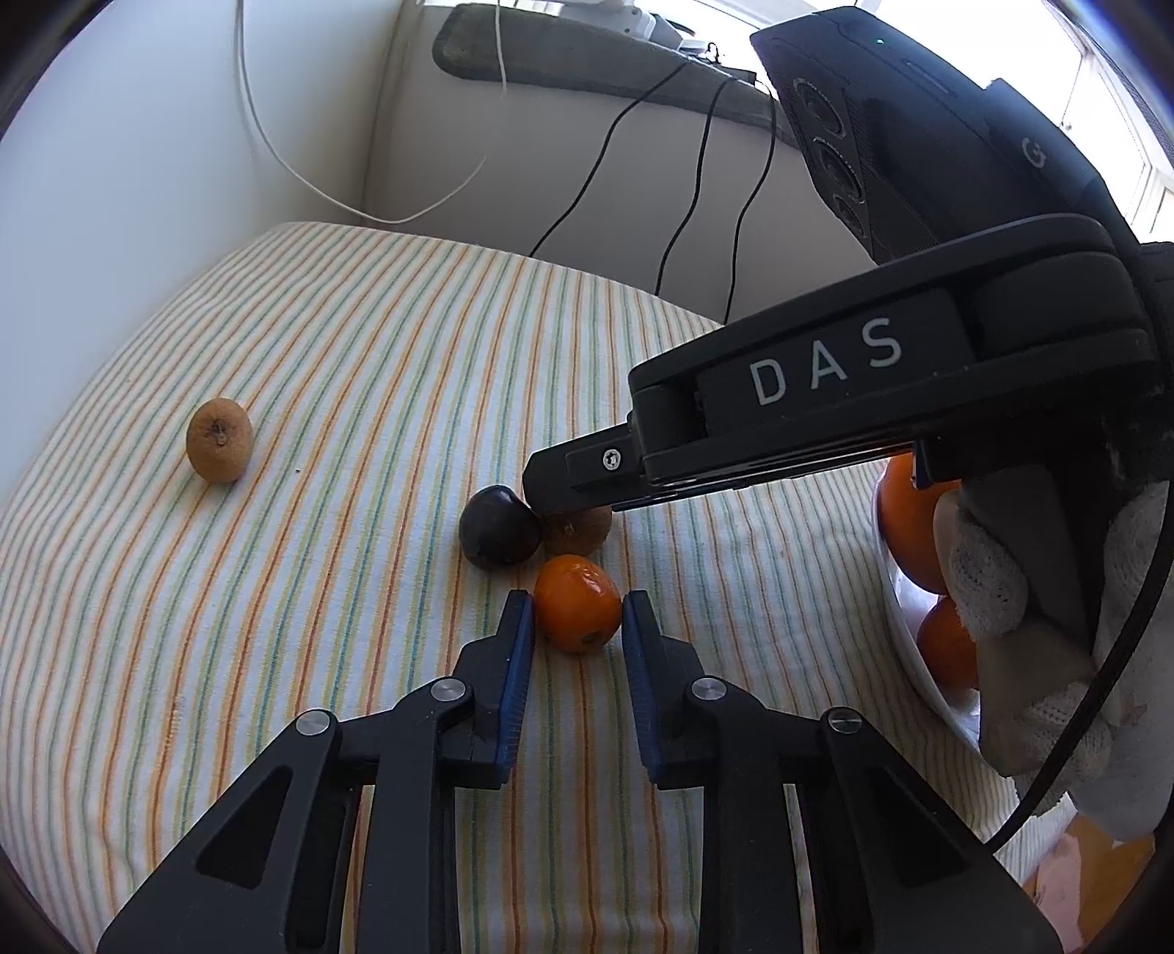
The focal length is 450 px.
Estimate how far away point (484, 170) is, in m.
0.326
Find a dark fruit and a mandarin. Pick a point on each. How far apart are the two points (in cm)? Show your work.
Dark fruit: at (499, 525), depth ~ 12.2 cm
Mandarin: at (577, 613), depth ~ 11.1 cm
Offset across the image ~ 3.0 cm
Depth offset = 12.2 - 11.1 = 1.1 cm
Straight-line distance = sqrt(offset across the image**2 + depth offset**2) = sqrt(3.0**2 + 1.1**2) = 3.2 cm
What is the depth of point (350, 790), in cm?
6.0
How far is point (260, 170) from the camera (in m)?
0.181
